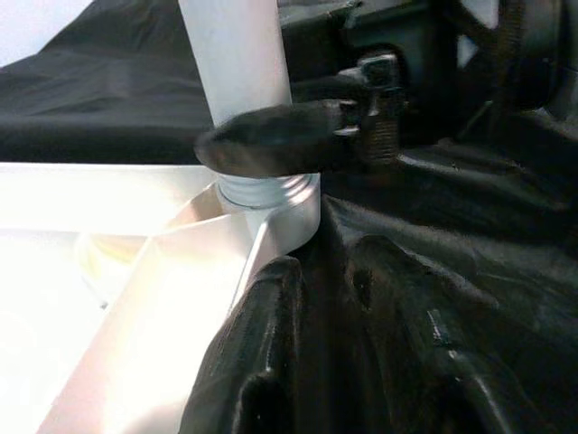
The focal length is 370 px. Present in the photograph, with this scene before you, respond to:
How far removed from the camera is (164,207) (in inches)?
8.30

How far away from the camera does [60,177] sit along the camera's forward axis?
215mm

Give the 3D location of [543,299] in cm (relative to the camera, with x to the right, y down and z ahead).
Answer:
(11.0, 3.6, 16.1)

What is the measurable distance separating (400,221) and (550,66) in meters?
0.105

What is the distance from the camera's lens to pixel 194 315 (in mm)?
164

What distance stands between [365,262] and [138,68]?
0.371 m

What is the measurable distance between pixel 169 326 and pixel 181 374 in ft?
0.075

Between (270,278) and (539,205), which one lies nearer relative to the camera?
(270,278)

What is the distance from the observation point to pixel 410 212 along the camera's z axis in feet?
0.656

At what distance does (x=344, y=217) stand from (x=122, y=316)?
119 mm

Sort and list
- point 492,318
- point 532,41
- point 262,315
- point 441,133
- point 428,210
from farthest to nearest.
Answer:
point 428,210 → point 492,318 → point 441,133 → point 532,41 → point 262,315

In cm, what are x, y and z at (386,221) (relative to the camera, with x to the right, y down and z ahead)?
(5.1, 0.3, 19.8)

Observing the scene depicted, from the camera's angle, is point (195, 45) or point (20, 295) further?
point (20, 295)

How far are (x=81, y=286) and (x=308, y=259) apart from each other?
0.370ft

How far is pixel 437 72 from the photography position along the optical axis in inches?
4.47

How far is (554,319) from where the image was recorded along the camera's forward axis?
154 millimetres

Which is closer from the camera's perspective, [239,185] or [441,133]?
[441,133]

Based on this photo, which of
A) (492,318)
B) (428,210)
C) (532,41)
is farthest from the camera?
(428,210)

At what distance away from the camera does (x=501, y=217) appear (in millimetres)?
189

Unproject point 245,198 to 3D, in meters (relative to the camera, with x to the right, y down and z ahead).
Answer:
(-0.022, -0.008, 0.169)

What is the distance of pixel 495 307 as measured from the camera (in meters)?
0.161

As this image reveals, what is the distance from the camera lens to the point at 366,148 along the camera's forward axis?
0.123m

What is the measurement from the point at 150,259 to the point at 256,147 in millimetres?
82
